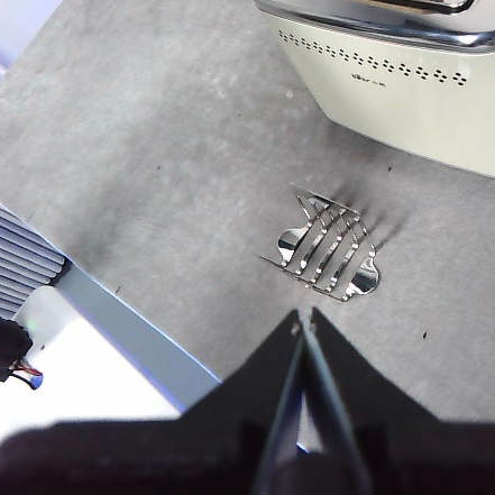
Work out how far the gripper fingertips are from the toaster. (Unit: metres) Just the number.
0.249

